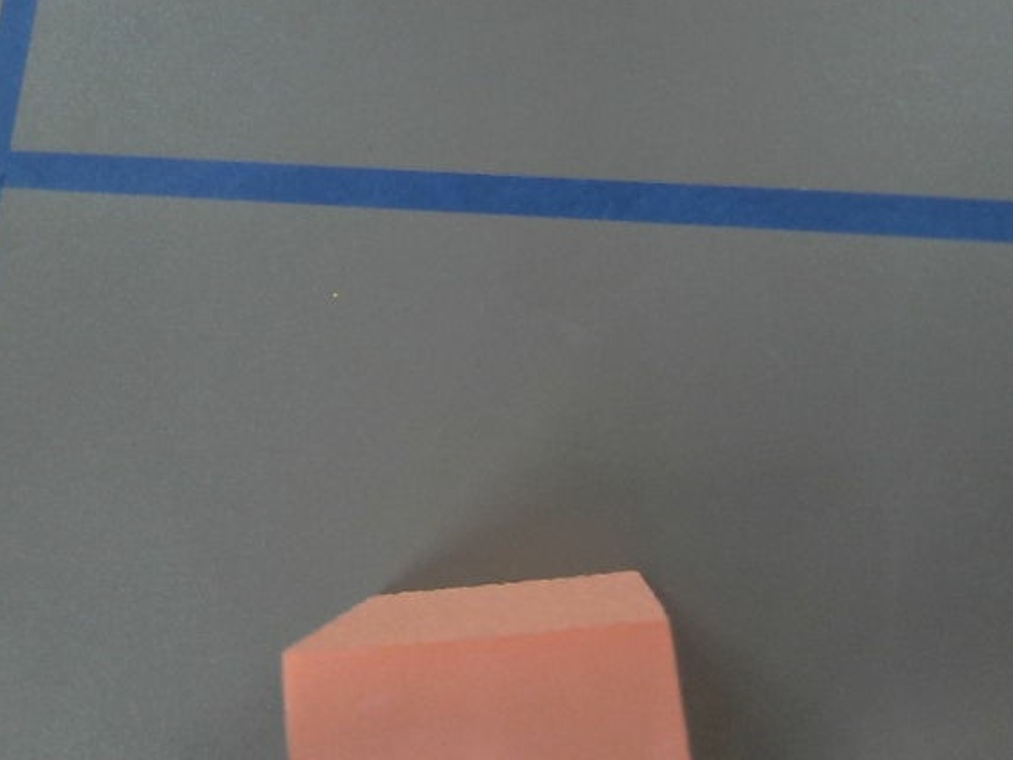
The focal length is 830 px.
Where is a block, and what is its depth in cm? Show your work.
Pixel: (549, 670)
Edge pixels: (283, 665), (675, 665)
Size in pixels = 675 - 283 = 392 px
Physical size ≈ 6.0 cm
Depth = focal length · physical size / size in pixels = 830 · 6.0 / 392 = 12.7 cm
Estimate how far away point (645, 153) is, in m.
0.200
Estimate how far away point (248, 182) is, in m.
0.208
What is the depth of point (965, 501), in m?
0.182
